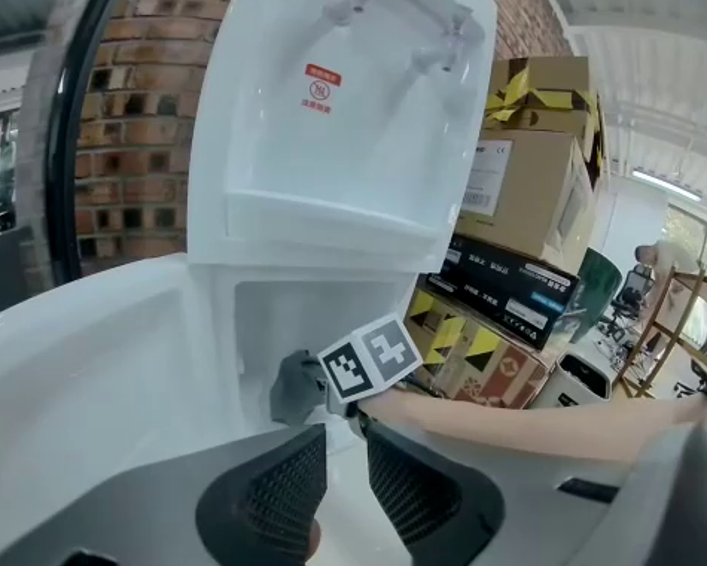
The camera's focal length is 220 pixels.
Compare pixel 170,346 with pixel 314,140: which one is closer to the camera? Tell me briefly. Pixel 170,346, I think.
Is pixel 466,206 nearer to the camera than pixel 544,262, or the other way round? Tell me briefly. Pixel 544,262 is nearer.
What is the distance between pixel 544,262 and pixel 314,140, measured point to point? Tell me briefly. I'd say 0.415 m.
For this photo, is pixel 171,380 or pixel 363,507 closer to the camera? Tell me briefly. Pixel 171,380 is in front.
